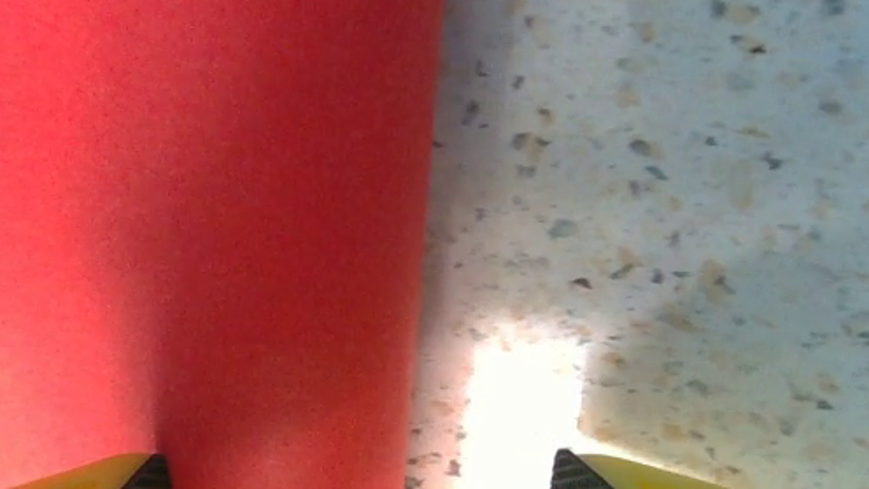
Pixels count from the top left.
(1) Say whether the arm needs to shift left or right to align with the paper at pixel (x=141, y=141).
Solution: left
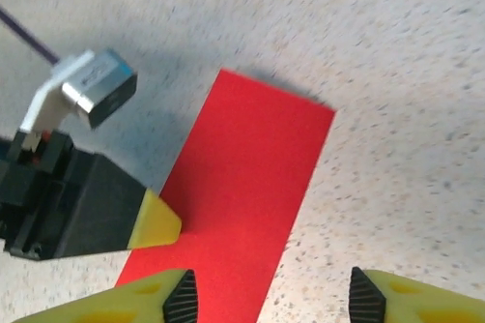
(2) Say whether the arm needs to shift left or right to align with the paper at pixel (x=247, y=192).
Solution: left
